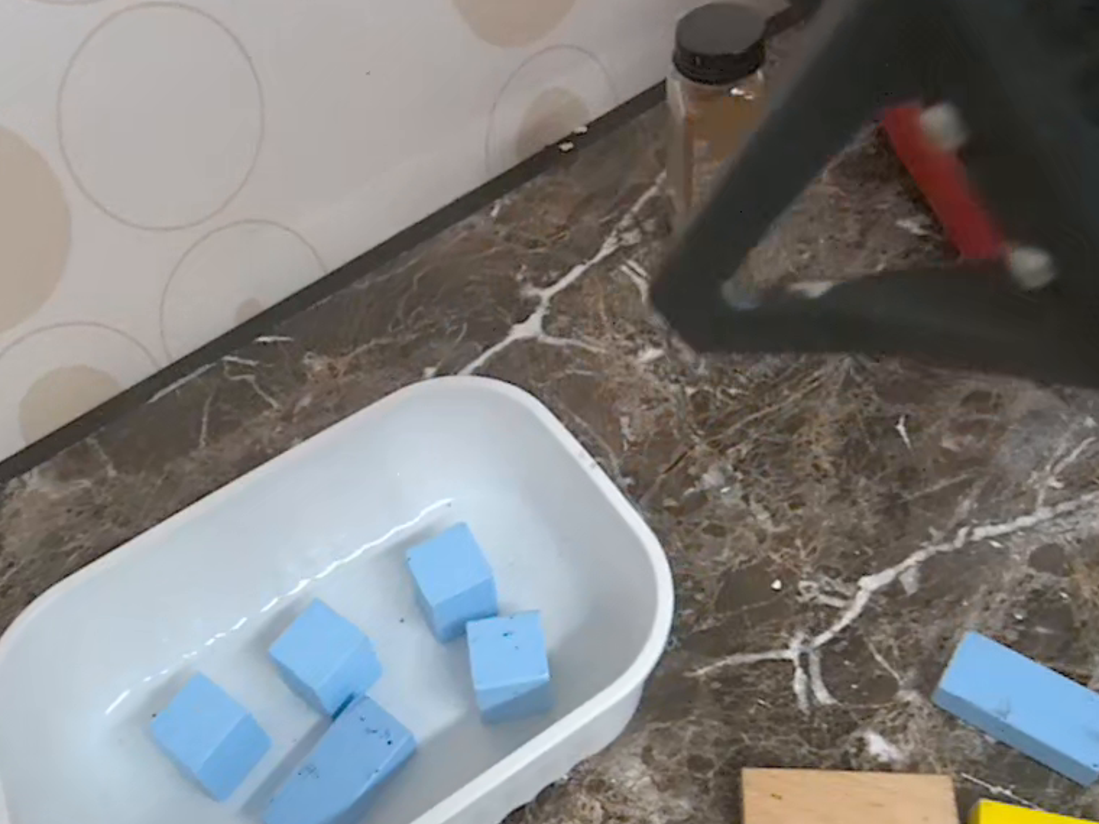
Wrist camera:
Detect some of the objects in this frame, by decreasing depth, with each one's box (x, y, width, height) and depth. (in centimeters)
blue block: [405, 523, 92, 119]; 40.3 cm
blue block: [269, 600, 113, 117]; 38.8 cm
blue block: [466, 610, 86, 113]; 37.8 cm
blue block: [150, 674, 122, 125]; 37.8 cm

